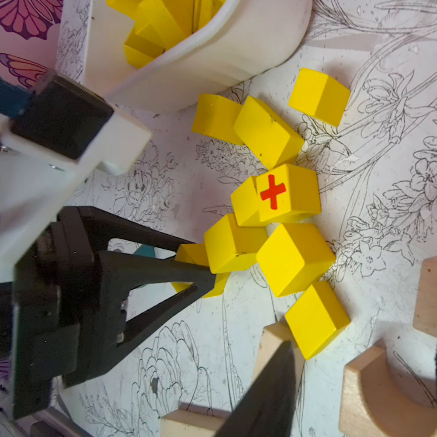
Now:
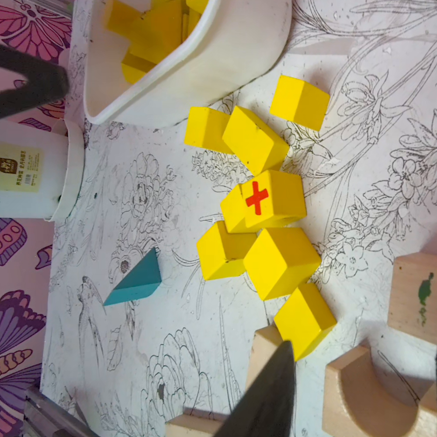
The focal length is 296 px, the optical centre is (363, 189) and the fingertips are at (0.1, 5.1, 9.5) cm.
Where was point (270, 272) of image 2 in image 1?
[286, 268]
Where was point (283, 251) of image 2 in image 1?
[301, 248]
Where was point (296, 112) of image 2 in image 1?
[317, 107]
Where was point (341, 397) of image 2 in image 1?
[360, 397]
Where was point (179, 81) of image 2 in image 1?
[192, 67]
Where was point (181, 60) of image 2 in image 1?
[198, 46]
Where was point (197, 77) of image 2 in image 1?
[212, 63]
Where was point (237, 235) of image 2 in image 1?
[247, 229]
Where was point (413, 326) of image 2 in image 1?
out of view
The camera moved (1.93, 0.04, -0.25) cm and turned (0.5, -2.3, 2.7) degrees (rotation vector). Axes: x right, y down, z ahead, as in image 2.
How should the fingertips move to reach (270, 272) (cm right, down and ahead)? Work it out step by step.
In image 1: (286, 268)
Lens distortion: small
With the camera's turn undone = (286, 268) rotated by (-0.5, 2.3, -2.7) degrees = (302, 273)
Parallax in x = 302 - 270 = 32 px
Pixels from centre = 302 - 363 = -61 px
Depth = (focal length · move right - pixels from centre · move ahead) / parallax = (296 · 1.93 - (-61) · (-0.25)) / 32 = (571.28 - 15.25) / 32 = 556.03 / 32 = 17.4 cm
Right of the camera ≈ -5.5 cm
Down from the camera ≈ 4.5 cm
From the fingertips = (right, down, depth) - fingertips = (-5.5, 4.5, 17.4) - (0.1, 5.1, 9.5) = (-5.6, -0.6, 7.9) cm
Between the fingers? no
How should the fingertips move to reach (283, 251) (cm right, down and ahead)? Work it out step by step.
In image 1: (301, 248)
Lens distortion: small
With the camera's turn undone = (301, 248) rotated by (-0.5, 2.3, -2.7) degrees = (316, 253)
Parallax in x = 316 - 283 = 33 px
Pixels from centre = 316 - 363 = -47 px
Depth = (focal length · move right - pixels from centre · move ahead) / parallax = (296 · 1.93 - (-47) · (-0.25)) / 33 = (571.28 - 11.75) / 33 = 559.53 / 33 = 17.0 cm
Right of the camera ≈ -4.6 cm
Down from the camera ≈ 3.3 cm
From the fingertips = (right, down, depth) - fingertips = (-4.6, 3.3, 17.0) - (0.1, 5.1, 9.5) = (-4.7, -1.8, 7.5) cm
Between the fingers? no
